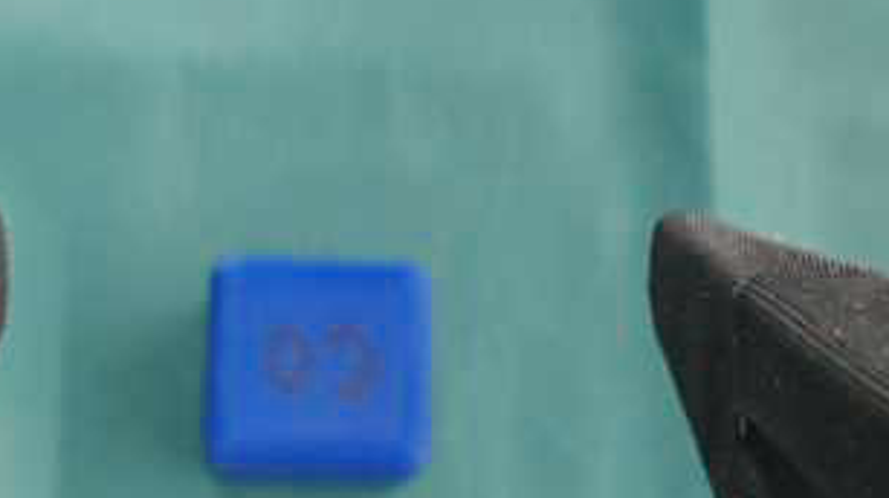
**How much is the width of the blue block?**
About 3.8 cm.

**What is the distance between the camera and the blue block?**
32.0 cm from the camera.

